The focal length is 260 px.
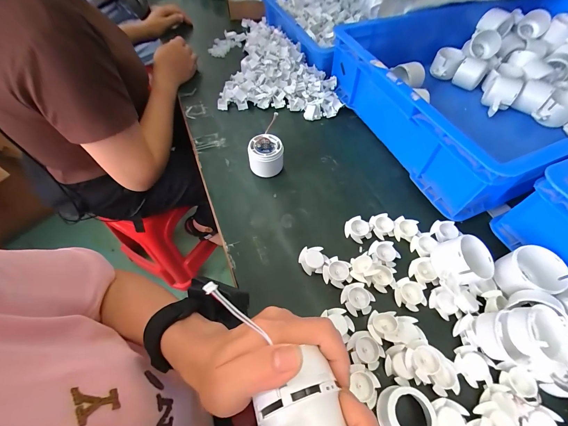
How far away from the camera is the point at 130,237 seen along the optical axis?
822 mm

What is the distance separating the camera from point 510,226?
37.7 cm

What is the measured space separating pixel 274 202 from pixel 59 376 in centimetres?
31.7

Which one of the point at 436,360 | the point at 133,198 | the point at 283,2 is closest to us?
the point at 436,360

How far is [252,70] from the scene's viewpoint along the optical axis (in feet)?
1.939

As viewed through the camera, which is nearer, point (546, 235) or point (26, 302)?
point (26, 302)

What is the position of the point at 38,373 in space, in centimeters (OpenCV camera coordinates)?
(-15.3, 10.0, 16.5)

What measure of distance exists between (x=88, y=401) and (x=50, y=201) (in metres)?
0.641

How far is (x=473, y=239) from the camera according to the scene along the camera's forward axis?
35.1cm

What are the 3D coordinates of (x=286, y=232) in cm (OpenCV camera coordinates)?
(0.5, 3.0, 40.3)

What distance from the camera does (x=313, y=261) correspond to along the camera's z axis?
0.367 m

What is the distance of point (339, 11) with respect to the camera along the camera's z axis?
64.3 cm

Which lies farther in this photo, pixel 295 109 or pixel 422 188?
pixel 295 109

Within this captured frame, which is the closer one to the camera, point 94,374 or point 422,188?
point 94,374

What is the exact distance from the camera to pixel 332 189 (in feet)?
1.519

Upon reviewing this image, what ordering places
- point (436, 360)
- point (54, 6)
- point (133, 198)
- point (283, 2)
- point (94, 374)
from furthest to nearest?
1. point (283, 2)
2. point (133, 198)
3. point (54, 6)
4. point (436, 360)
5. point (94, 374)

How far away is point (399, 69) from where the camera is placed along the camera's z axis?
1.868 ft

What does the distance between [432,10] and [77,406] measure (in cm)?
80.2

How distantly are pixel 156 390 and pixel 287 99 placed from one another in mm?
529

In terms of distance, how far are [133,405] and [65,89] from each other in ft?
1.380

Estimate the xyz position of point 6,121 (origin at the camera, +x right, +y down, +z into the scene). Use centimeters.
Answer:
(-44.4, -14.7, 42.3)

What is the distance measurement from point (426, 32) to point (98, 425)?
81.5 cm

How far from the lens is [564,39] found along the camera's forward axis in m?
0.591
